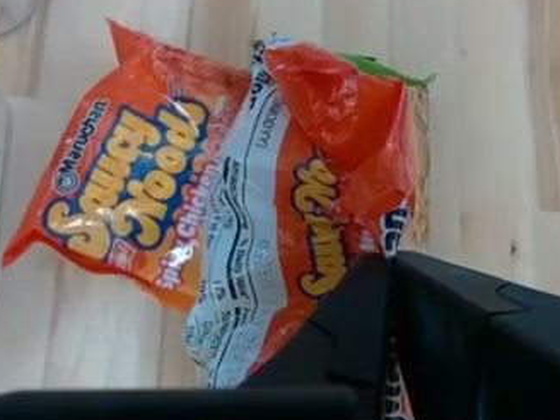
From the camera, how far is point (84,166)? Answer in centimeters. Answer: Looks like 26.7 centimeters.
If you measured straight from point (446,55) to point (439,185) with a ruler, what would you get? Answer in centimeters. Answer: 8.7 centimeters
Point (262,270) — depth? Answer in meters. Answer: Looks like 0.116 meters.
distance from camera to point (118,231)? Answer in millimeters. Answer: Depth: 264 millimeters.
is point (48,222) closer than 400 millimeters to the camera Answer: yes
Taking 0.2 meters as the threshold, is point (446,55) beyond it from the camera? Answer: yes
